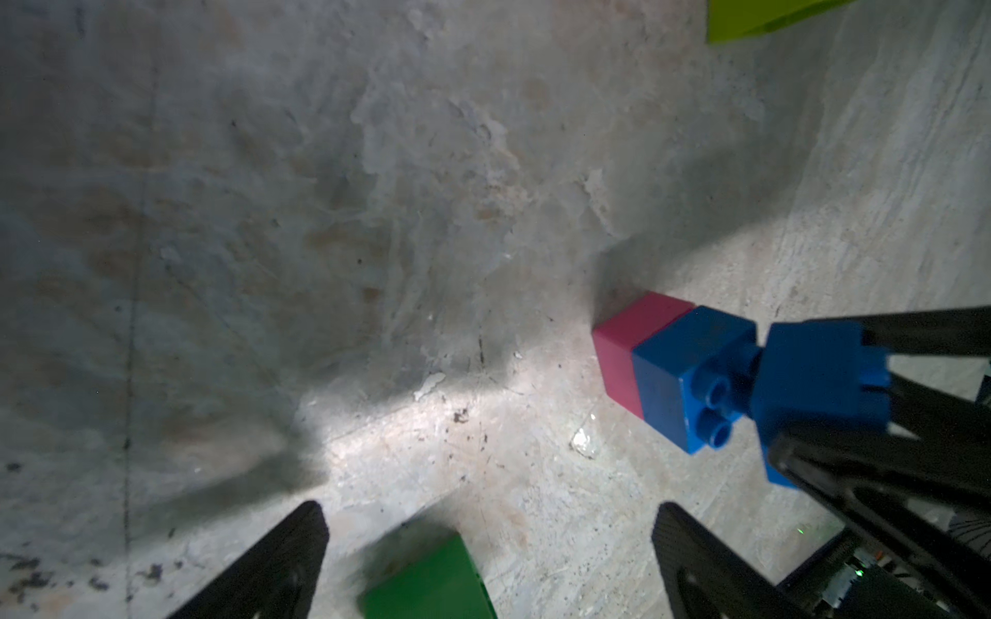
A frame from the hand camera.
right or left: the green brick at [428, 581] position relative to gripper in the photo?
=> left
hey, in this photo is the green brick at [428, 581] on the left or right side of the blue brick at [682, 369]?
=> left
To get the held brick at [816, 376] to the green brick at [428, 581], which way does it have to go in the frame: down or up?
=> down
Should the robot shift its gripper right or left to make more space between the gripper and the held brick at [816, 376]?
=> left
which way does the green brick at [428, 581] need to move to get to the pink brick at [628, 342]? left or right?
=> right
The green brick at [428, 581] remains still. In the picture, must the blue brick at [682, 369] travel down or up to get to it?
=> down
